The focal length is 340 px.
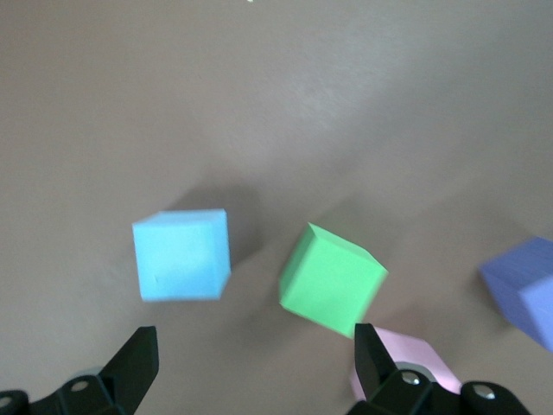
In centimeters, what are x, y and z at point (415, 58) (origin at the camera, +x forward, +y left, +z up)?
(28.1, -11.6, 12.7)

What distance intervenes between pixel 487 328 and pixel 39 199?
442 millimetres

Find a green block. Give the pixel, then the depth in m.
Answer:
(333,278), 0.254 m

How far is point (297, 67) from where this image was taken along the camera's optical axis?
0.284m

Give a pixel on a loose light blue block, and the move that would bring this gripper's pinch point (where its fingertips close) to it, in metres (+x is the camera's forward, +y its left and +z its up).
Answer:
[181,255], offset (0.092, 0.063, 0.024)

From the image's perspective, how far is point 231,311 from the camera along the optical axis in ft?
1.055

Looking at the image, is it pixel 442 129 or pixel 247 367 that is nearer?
pixel 442 129

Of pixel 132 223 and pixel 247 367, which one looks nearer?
pixel 132 223

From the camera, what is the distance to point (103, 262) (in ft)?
1.039

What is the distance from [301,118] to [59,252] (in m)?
0.260

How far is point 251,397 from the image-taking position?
335 mm

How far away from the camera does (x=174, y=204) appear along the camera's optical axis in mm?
306

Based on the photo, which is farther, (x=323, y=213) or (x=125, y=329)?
(x=125, y=329)

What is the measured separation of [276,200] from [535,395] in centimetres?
32.1

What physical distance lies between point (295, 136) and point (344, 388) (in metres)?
0.251

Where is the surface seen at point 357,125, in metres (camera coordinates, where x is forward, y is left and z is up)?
(0.291, -0.069, 0.072)

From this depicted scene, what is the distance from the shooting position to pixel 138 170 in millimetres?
302

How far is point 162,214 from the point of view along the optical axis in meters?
0.299

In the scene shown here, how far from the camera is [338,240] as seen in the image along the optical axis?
11.11 inches
